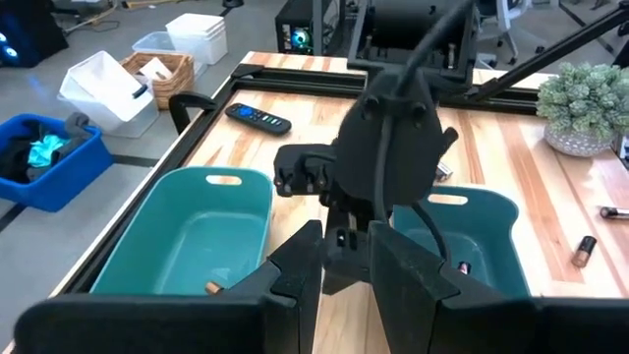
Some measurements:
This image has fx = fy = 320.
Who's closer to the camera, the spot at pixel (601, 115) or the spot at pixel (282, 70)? the spot at pixel (601, 115)
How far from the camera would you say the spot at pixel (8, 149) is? ~1.68 metres
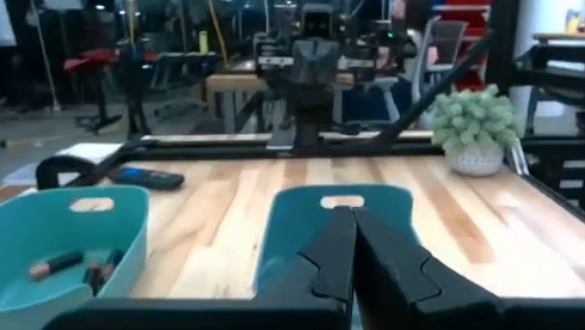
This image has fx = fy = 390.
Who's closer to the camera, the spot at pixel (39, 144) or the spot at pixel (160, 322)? the spot at pixel (160, 322)
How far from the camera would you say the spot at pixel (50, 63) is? ~4.45 metres
